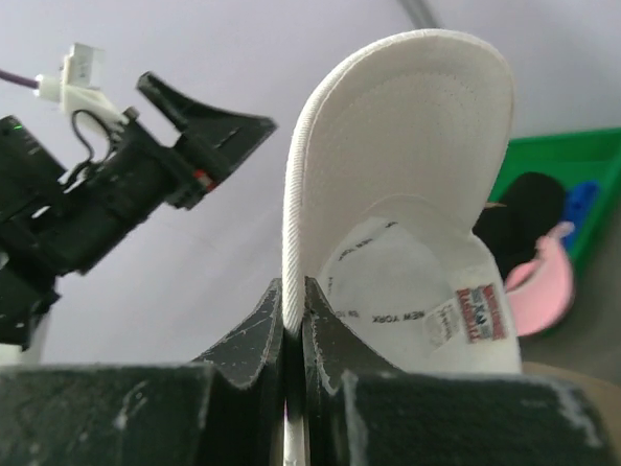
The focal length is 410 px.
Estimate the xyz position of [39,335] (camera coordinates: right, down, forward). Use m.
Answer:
(-0.230, 0.087, 0.342)

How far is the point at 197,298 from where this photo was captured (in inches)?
29.79

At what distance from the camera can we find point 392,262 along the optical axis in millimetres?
207

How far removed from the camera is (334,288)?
0.634 feet

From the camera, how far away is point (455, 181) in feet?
0.66

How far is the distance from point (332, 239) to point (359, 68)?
0.08m

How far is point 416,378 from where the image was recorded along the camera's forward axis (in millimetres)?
34

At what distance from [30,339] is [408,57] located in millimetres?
350

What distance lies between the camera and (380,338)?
0.20 metres

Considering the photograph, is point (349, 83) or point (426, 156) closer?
point (349, 83)

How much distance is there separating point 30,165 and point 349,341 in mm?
286

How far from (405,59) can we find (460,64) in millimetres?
27

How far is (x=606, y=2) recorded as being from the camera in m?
0.52

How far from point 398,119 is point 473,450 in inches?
6.19

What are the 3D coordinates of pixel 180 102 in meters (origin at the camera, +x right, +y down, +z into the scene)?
(-0.103, -0.103, 0.321)

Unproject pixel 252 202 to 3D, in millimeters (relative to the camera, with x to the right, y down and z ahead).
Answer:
(-106, -57, 752)

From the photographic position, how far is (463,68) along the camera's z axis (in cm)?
16.3

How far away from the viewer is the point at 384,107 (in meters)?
0.16

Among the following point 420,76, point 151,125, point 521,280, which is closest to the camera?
point 420,76

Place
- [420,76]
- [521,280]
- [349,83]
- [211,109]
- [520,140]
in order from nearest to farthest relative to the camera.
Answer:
[349,83] < [420,76] < [211,109] < [521,280] < [520,140]

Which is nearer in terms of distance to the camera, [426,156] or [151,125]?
[426,156]

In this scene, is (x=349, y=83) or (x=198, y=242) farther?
(x=198, y=242)

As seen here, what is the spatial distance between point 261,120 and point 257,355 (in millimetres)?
317
